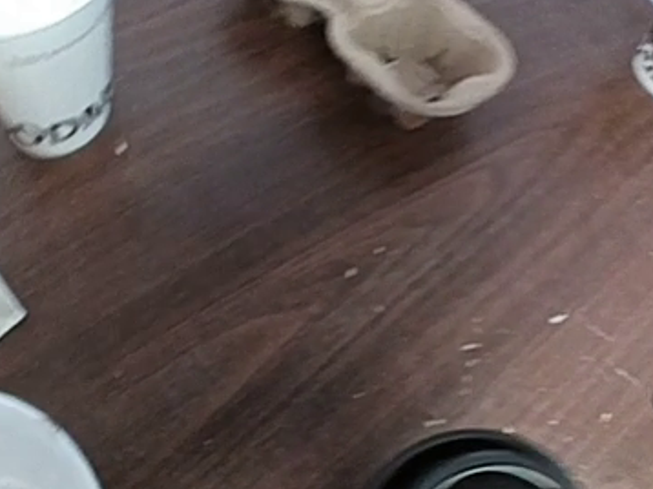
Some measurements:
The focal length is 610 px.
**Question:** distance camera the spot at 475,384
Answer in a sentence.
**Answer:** It's 12.3 inches away.

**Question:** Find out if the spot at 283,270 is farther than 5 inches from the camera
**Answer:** Yes

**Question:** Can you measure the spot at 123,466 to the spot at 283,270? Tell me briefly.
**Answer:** About 5.1 inches.

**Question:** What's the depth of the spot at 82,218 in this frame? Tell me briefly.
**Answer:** Maybe 12.6 inches.

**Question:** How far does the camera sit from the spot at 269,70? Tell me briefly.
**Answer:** Maybe 15.3 inches.

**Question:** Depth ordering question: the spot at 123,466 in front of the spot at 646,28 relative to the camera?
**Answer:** Yes

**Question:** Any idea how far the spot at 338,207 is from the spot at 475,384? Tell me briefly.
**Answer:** Close to 4.9 inches.

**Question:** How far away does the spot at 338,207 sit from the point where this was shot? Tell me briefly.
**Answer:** 13.7 inches from the camera.

